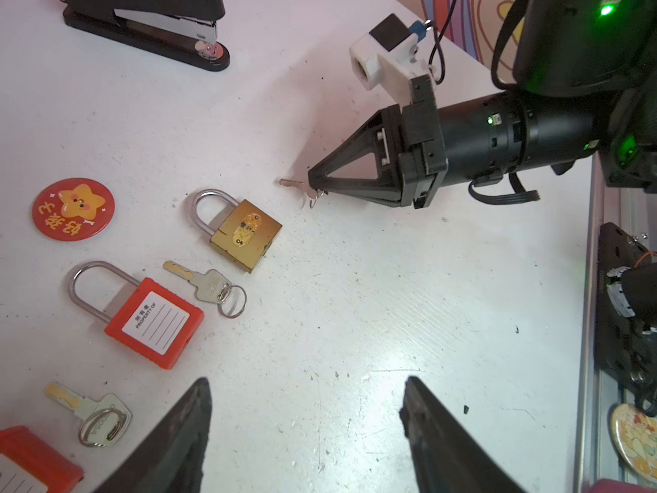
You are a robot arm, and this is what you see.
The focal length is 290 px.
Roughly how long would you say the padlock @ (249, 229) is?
I'd guess 7.8 centimeters.
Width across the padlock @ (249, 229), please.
Approximately 4.6 centimeters.
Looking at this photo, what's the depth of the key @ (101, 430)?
Around 17.1 centimeters.
